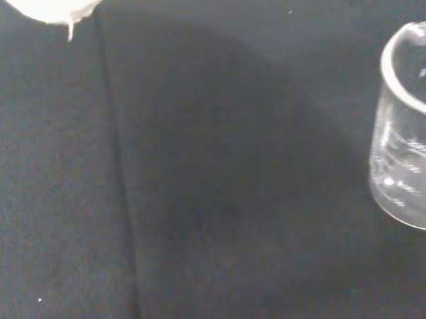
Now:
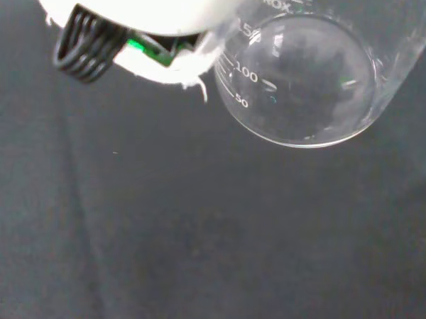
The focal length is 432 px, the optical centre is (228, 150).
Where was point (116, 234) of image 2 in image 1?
[148, 208]
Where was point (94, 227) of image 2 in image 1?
[133, 201]
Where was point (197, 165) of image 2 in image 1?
[212, 161]
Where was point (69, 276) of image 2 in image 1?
[114, 235]
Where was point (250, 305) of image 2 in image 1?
[240, 267]
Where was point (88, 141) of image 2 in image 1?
[131, 135]
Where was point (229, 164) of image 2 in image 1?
[236, 162]
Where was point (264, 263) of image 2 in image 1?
[254, 238]
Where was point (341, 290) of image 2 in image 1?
[306, 263]
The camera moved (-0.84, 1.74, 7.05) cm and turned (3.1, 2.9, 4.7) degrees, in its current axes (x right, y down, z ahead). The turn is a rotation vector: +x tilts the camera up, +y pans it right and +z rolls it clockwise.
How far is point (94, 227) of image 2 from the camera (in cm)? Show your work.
Match in image 1: (133, 201)
Lens distortion: small
Without the rotation = (133, 201) rotated by (-3.1, -2.9, -4.7) degrees = (114, 234)
Shift in x = 114 - 94 = 20 px
Pixels from centre = 114 - 228 = -114 px
Depth = (focal length * move right - pixels from centre * move ahead) / shift = (432 * (-0.84) - (-114) * 7.05) / 20 = (-362.88 - (-803.7)) / 20 = 440.82 / 20 = 22.0 cm
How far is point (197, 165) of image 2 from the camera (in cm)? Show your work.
Match in image 1: (212, 161)
Lens distortion: small
Without the rotation = (212, 161) rotated by (-3.1, -2.9, -4.7) degrees = (192, 187)
Shift in y = 187 - 165 = 22 px
Pixels from centre = 187 - 150 = 37 px
Depth = (focal length * move down - pixels from centre * move ahead) / shift = (432 * 1.74 - 37 * 7.05) / 22 = (751.68 - 260.85) / 22 = 490.83 / 22 = 22.3 cm
